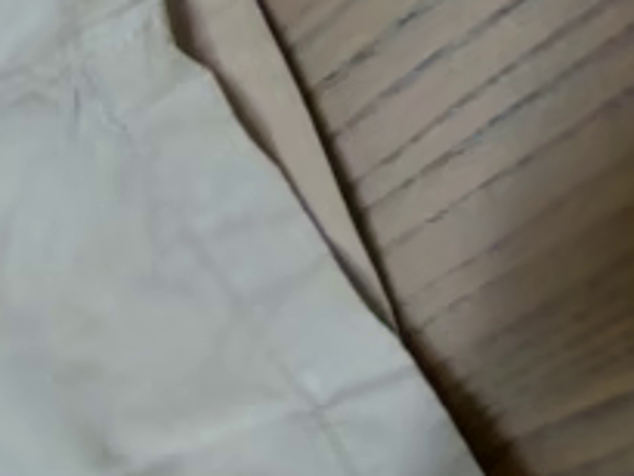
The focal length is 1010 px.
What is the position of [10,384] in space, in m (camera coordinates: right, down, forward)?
(-0.082, 0.039, 0.260)

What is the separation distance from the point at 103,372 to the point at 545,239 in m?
0.115

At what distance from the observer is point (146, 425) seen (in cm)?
25.5

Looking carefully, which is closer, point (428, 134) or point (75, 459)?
point (428, 134)

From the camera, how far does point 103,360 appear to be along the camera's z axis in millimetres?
256

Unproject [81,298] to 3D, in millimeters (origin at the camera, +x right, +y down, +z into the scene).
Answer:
(-61, 16, 255)

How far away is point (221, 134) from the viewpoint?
242mm

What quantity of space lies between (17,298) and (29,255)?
0.040ft

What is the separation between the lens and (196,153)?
24.4cm

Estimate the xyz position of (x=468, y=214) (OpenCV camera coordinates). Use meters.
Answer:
(0.034, -0.005, 0.234)

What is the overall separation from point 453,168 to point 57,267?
10.3cm

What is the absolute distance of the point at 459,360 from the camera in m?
0.241

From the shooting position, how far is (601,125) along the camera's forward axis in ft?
0.738

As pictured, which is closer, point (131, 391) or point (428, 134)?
point (428, 134)

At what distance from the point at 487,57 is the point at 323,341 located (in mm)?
77

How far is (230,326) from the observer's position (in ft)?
0.815

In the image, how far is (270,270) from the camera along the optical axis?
0.802 ft

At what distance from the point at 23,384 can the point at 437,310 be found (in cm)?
11.0

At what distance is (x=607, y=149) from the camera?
225 millimetres

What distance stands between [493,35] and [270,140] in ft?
0.185
